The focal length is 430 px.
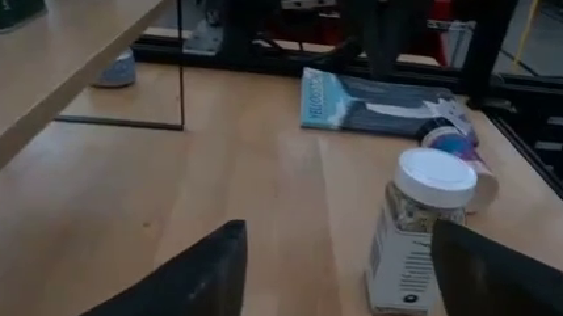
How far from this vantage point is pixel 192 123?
48.5 centimetres

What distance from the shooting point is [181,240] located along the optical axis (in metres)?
0.321

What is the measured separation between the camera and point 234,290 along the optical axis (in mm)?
92

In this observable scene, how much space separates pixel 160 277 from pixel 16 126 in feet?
0.386

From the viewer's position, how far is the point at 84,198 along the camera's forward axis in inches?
13.92

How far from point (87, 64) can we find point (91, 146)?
229 millimetres

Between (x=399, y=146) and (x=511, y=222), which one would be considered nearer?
(x=511, y=222)

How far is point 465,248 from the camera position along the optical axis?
0.085 metres

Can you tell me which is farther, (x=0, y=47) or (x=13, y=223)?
(x=13, y=223)

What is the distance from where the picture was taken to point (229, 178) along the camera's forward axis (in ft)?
1.298

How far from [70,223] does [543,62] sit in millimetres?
3906

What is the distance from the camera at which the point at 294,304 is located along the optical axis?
278 millimetres

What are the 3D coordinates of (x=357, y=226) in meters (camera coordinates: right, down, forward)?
(0.064, 0.058, 0.354)

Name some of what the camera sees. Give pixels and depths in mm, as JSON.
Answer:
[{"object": "jar", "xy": [419, 235], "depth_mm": 236}]

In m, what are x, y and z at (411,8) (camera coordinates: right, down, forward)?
(0.100, -0.115, 0.324)

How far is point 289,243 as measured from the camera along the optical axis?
1.076ft

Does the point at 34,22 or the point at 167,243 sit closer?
the point at 34,22

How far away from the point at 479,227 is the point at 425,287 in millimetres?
139
